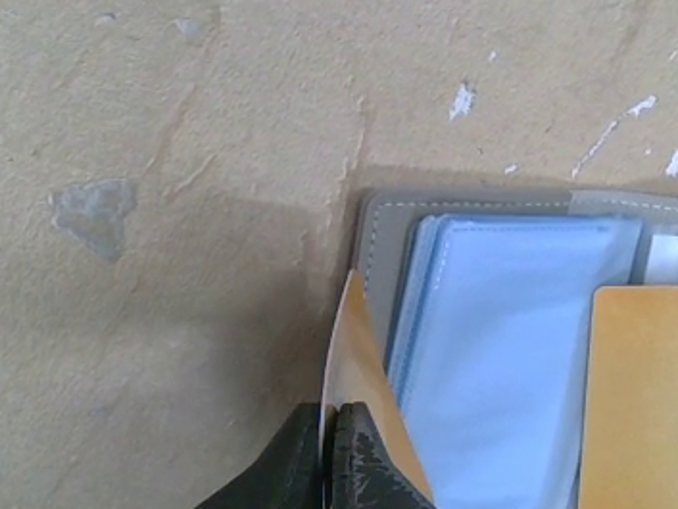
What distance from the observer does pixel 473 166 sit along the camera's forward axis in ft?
0.594

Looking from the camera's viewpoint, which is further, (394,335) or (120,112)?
(394,335)

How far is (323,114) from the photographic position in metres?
0.164

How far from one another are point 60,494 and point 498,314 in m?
0.113

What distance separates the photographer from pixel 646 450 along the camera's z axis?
0.682 feet

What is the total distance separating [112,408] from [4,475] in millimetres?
27

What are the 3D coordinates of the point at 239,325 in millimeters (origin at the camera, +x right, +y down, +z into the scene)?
(-23, 17, 173)

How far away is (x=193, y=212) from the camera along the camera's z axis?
0.529ft

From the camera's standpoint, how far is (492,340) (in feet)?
0.626

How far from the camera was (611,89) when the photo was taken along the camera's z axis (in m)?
0.188

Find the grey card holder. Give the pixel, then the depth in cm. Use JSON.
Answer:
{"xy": [383, 219], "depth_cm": 17.7}

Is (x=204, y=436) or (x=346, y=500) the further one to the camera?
(x=204, y=436)

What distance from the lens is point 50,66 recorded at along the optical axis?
0.143m

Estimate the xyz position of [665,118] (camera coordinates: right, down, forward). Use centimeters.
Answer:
(8.7, -3.6, 19.7)

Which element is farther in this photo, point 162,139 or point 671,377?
point 671,377

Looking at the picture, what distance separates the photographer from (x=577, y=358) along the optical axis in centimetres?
20.2

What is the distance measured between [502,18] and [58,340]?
4.77 inches

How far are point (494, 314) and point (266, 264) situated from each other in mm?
60
